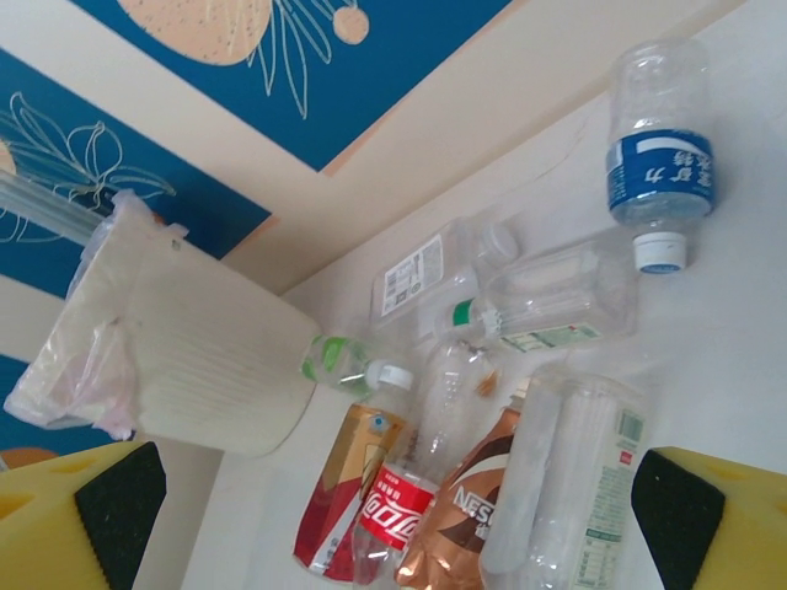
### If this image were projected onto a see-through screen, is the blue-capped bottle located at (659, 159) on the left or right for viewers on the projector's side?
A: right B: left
A

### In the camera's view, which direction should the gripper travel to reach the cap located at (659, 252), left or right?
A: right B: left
A

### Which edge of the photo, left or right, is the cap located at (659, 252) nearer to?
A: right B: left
A

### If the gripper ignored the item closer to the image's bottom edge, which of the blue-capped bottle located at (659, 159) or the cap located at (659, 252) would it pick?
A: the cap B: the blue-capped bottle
B

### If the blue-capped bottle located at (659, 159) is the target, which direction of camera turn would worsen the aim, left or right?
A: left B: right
A

